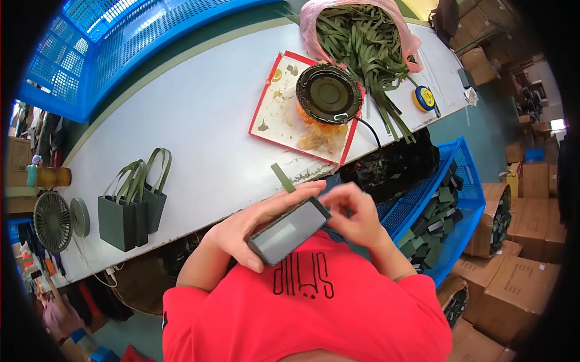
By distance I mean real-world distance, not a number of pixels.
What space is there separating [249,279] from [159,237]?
0.255 m

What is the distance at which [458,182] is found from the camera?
867 mm

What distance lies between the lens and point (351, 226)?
0.826ft

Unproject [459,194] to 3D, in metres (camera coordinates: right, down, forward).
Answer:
(1.208, 0.094, 0.892)

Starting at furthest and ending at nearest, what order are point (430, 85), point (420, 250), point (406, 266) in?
1. point (420, 250)
2. point (430, 85)
3. point (406, 266)

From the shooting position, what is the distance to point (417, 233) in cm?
72.4

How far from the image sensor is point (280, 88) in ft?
1.137

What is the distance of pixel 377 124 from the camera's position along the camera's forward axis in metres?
0.377

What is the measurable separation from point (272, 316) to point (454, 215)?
48.75 inches

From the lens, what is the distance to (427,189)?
27.12 inches

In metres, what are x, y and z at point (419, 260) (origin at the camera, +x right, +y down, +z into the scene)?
(0.705, 0.429, 0.756)

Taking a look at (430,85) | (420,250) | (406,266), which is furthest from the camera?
(420,250)

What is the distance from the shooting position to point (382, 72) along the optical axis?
358 millimetres

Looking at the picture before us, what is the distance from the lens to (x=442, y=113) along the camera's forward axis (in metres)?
0.393

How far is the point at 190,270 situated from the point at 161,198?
0.157 metres

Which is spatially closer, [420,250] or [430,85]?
[430,85]

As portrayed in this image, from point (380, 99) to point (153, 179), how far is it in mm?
535

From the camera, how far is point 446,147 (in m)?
0.775

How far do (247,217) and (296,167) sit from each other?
0.168 metres

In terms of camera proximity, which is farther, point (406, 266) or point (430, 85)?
point (430, 85)

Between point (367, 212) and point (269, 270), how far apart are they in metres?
0.160

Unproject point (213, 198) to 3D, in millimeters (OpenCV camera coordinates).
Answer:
(-151, 32, 345)
